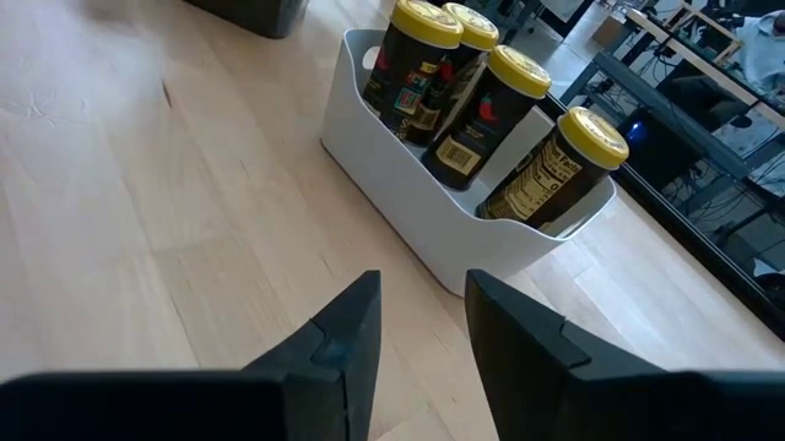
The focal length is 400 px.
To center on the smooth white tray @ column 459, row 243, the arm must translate right.
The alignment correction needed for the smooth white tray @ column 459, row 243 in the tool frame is 0.030 m to the right and 0.043 m down.
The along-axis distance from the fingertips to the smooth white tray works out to 0.126 m.
